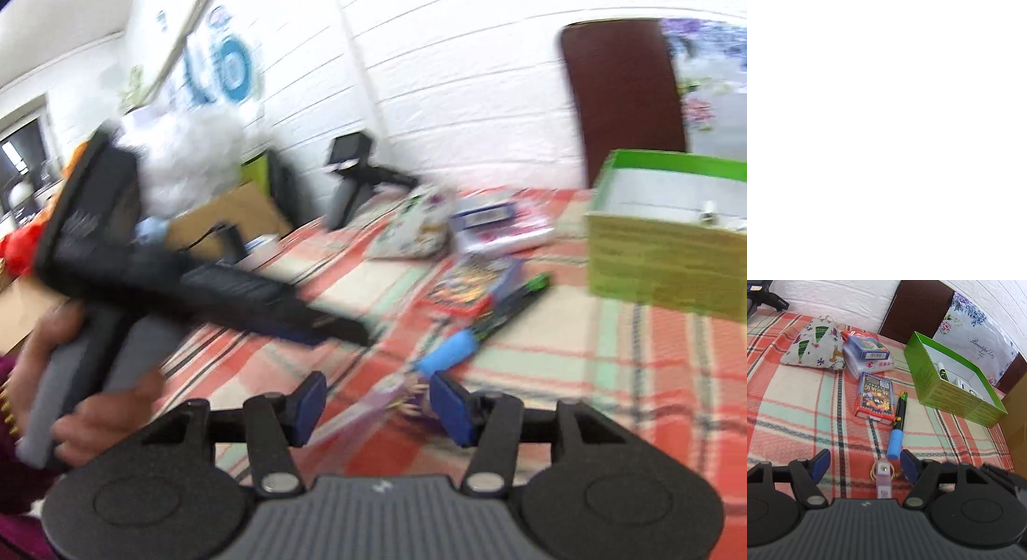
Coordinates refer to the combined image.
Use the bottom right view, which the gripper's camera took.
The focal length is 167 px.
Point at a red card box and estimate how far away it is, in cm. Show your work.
Position in the image: (875, 399)
Opposite edges: (857, 395), (893, 402)
Span in pixels = √((893 - 857)² + (402 - 395)²) = 37 px
True span ≈ 5.8 cm
Depth = focal length · true span / span in pixels = 167 · 5.8 / 37 = 26.2 cm
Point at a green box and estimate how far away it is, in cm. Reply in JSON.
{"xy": [950, 390], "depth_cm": 27.7}
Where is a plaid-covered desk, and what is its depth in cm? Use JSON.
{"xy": [757, 395], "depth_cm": 19.6}
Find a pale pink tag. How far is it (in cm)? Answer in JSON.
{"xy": [883, 481], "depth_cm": 17.9}
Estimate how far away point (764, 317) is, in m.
0.329
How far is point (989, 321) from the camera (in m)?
0.415
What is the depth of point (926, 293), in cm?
37.5
